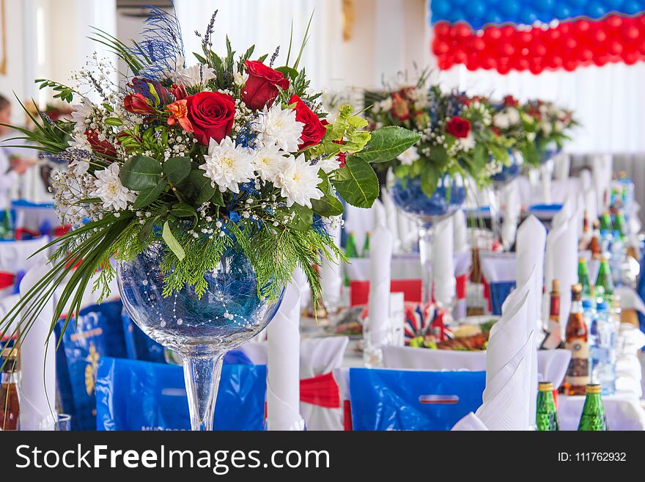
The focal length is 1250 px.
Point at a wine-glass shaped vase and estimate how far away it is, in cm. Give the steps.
Position in the image: (197, 319)
Opposite edges: (150, 246), (212, 429)
Span in the image = sqrt((212 - 150)^2 + (429 - 246)^2) = 193 px
Physical span: about 33.4 cm
Depth = focal length * physical span / span in the image = 1250 * 33.4 / 193 = 216.3 cm
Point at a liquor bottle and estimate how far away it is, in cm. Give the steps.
Position in the image: (577, 345)
Opposite edges: (576, 285), (577, 393)
Span in the image = sqrt((577 - 576)^2 + (393 - 285)^2) = 108 px
Physical span: about 26.7 cm
Depth = focal length * physical span / span in the image = 1250 * 26.7 / 108 = 309.0 cm
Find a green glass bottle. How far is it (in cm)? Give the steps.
Position in the image: (546, 409)
Opposite edges: (544, 381), (547, 431)
Span in the image = sqrt((547 - 544)^2 + (431 - 381)^2) = 50 px
Physical span: about 10.3 cm
Depth = focal length * physical span / span in the image = 1250 * 10.3 / 50 = 257.5 cm
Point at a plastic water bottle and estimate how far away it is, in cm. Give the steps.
Position in the image: (603, 349)
Opposite edges: (602, 301), (605, 394)
Span in the image = sqrt((605 - 602)^2 + (394 - 301)^2) = 93 px
Physical span: about 24.0 cm
Depth = focal length * physical span / span in the image = 1250 * 24.0 / 93 = 322.6 cm
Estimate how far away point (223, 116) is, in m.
2.070
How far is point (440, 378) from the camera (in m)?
2.649
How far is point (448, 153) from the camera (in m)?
3.746
